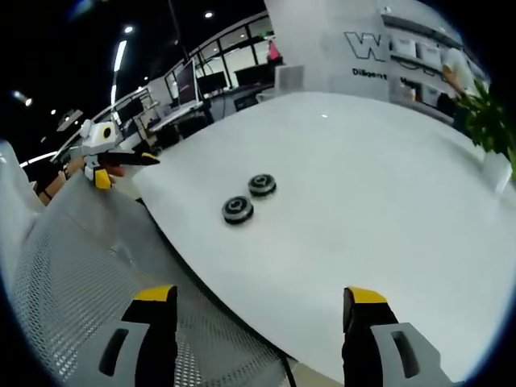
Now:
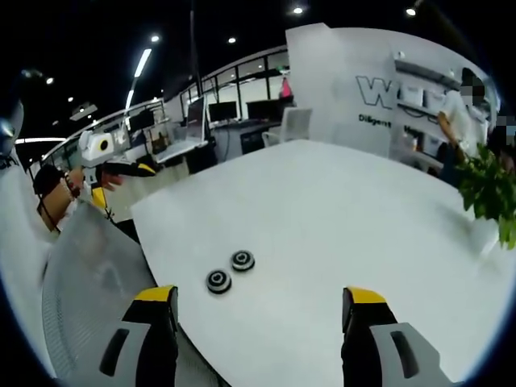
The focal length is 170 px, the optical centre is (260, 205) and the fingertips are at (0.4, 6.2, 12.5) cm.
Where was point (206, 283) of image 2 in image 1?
[223, 213]
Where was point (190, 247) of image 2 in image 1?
[200, 188]
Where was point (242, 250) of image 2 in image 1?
[259, 175]
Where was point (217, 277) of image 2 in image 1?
[235, 204]
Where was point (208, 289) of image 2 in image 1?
[225, 220]
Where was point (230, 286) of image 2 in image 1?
[252, 212]
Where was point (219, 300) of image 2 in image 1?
[238, 231]
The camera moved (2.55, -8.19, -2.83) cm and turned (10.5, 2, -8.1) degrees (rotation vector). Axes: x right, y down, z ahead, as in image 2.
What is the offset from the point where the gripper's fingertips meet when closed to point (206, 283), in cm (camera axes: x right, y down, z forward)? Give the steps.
In image 1: (223, 213)
Lens distortion: too large to triangulate
Depth by eye ~ 24.7 cm
Right of the camera ~ -8.7 cm
Down from the camera ~ 12.7 cm
Offset = (right, down, depth) - fingertips = (-8.7, 12.7, 24.7) - (0.4, 6.2, 12.5) = (-9.1, 6.5, 12.2) cm
Would the fingertips close on that exact spot? no
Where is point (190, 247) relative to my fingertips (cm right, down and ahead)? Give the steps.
In image 1: (200, 188)
Lens distortion: too large to triangulate
Depth by eye ~ 34.3 cm
Right of the camera ~ -15.2 cm
Down from the camera ~ 9.1 cm
Offset = (right, down, depth) - fingertips = (-15.2, 9.1, 34.3) - (0.4, 6.2, 12.5) = (-15.6, 2.9, 21.8) cm
Would the fingertips close on that exact spot? no
